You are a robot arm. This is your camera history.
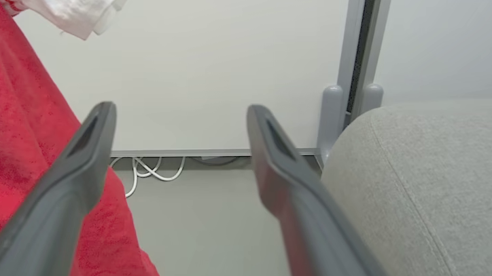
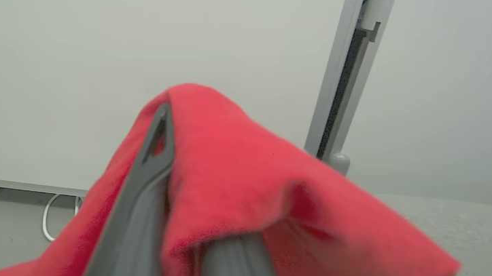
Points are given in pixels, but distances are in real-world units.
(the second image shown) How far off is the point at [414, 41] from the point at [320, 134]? 22.9 cm
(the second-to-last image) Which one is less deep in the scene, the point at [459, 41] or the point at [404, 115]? The point at [404, 115]
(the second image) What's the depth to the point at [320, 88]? 63.3 cm
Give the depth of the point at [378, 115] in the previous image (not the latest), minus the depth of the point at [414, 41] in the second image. -13.5 cm
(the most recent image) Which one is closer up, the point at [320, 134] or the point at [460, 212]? The point at [460, 212]
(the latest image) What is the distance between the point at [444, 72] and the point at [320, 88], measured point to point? 21.4 cm
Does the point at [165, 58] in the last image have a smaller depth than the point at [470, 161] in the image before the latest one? No
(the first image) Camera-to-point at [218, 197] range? 79.6 cm
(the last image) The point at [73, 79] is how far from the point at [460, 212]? 60.4 cm
